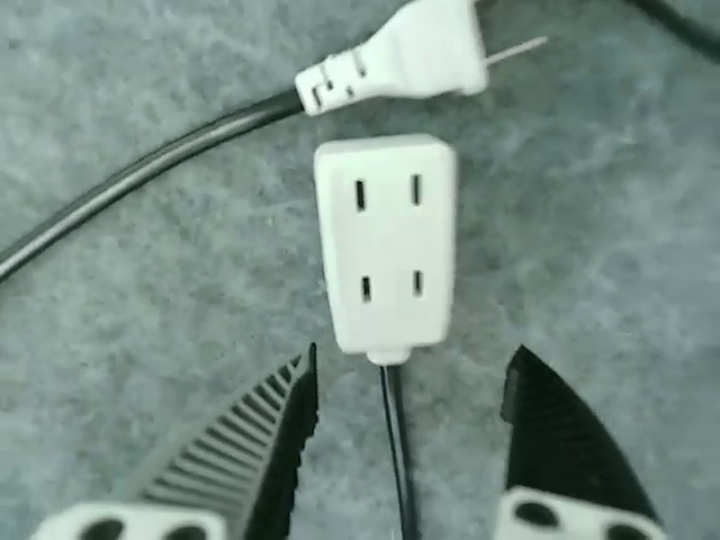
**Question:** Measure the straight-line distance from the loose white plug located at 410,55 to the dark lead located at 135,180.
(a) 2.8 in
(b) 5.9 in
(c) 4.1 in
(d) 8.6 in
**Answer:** a

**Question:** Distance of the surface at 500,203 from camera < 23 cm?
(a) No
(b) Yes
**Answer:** b

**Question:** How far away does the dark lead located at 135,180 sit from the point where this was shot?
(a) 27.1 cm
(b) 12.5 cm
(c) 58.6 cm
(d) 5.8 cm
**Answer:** b

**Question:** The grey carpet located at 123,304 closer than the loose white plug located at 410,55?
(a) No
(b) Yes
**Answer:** a

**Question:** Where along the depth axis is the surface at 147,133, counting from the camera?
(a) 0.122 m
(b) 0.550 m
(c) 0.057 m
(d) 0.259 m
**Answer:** a

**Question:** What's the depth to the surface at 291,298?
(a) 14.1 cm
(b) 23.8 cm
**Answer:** a

